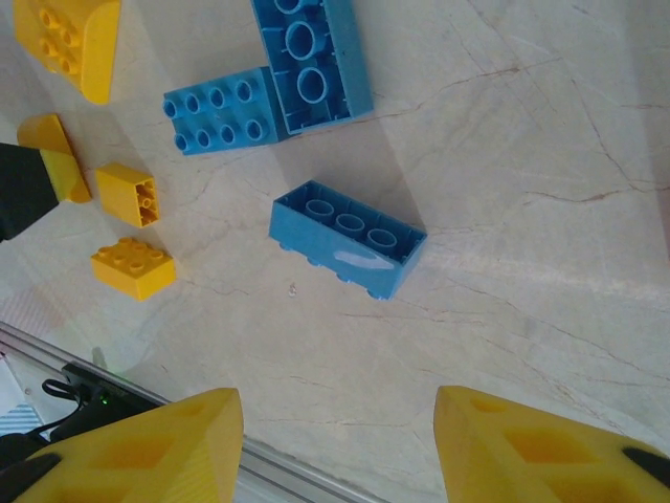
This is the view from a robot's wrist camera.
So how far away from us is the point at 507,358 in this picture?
Approximately 0.192 m.

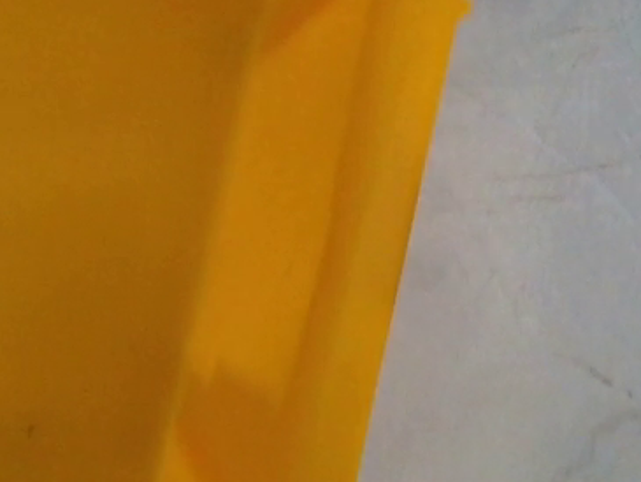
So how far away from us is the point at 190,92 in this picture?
Approximately 0.157 m.

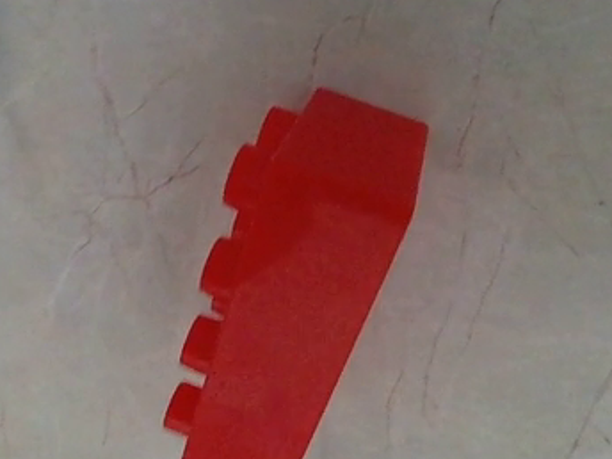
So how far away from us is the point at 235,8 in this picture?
Approximately 0.112 m.

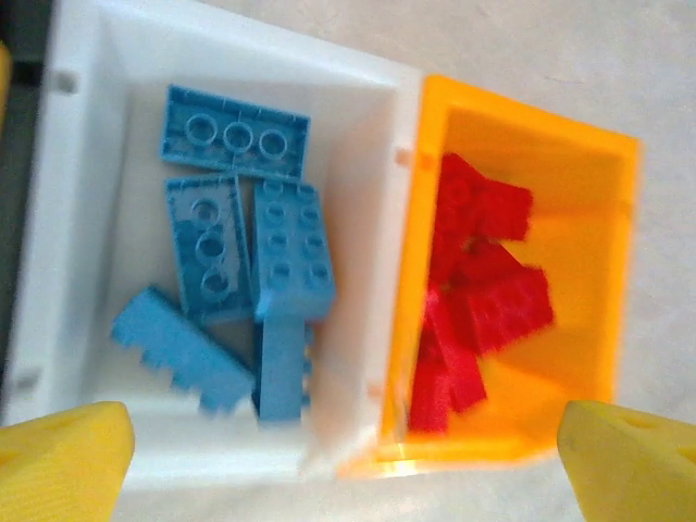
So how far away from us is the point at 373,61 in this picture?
Approximately 0.155 m.

